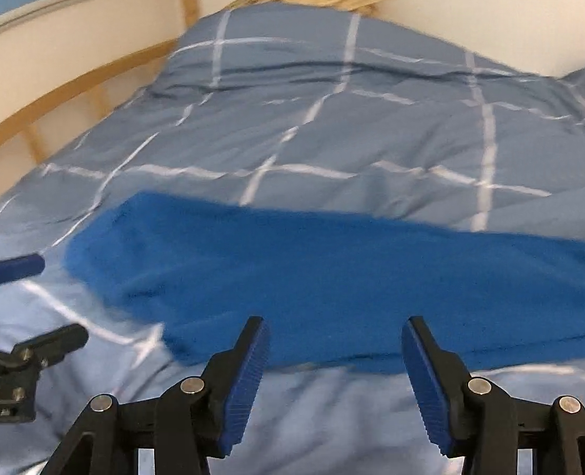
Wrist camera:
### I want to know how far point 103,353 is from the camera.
Approximately 10.5 inches

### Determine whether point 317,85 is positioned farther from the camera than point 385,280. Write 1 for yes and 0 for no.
1

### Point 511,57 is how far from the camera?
Approximately 30.0 inches

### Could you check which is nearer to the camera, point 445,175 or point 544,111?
Point 445,175

